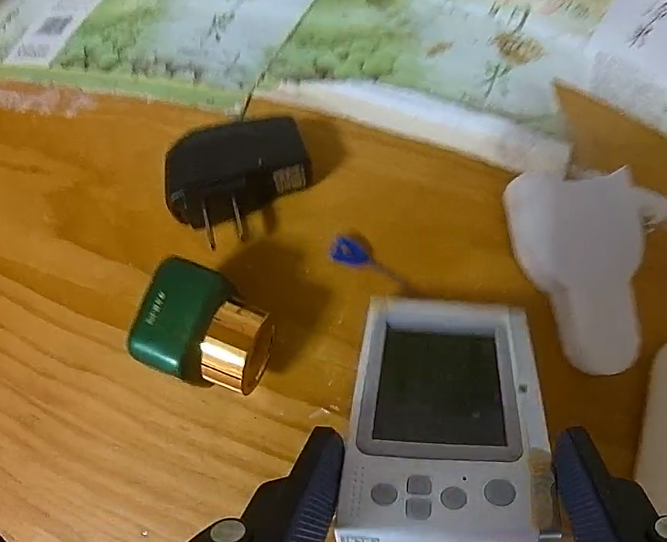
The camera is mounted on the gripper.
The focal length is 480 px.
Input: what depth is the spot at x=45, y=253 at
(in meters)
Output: Roughly 0.208 m
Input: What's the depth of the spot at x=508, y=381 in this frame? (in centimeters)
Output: Roughly 13.0 cm
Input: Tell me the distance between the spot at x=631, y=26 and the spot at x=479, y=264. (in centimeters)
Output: Roughly 16.5 cm
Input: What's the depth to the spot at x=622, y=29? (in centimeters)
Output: Roughly 20.3 cm
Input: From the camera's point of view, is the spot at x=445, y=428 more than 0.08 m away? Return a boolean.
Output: True
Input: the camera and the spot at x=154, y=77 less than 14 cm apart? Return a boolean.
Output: False
